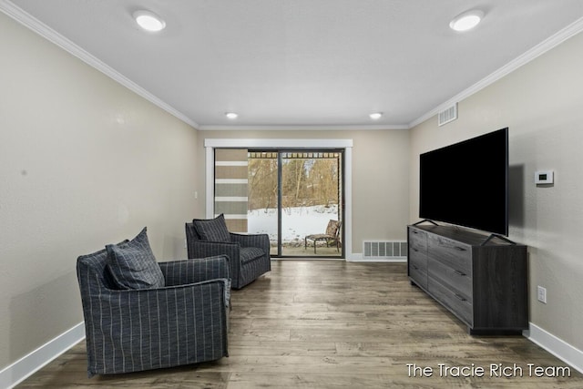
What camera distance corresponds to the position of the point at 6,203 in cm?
181

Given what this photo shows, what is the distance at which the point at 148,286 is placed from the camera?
203cm

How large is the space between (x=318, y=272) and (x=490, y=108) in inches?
117

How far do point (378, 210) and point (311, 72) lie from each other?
303 cm

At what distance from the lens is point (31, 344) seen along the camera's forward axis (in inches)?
77.7

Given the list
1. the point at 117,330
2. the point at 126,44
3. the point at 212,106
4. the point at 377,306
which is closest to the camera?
the point at 117,330

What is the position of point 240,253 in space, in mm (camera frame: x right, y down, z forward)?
(-646, 757, 3662)

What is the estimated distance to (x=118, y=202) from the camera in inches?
113

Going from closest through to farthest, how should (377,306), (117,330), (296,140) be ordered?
1. (117,330)
2. (377,306)
3. (296,140)

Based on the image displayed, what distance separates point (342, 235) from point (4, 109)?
4.57 metres

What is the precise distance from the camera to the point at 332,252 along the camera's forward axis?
5.32 m

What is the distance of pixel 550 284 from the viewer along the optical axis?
7.41ft

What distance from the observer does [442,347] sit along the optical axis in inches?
90.7

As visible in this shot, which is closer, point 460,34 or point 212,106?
point 460,34

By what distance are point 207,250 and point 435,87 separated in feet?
11.0

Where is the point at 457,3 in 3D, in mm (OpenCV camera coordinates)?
(1017, -1170, 1753)

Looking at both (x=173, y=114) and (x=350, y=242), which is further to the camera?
(x=350, y=242)

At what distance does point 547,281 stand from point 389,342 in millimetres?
1341

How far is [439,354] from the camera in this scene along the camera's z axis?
2.20 meters

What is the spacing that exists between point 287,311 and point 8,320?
7.02 ft

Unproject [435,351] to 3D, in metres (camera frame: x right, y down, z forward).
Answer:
(1.13, 1.23, 2.25)

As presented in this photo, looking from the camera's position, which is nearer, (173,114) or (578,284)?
(578,284)

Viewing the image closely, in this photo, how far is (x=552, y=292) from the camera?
88.4 inches
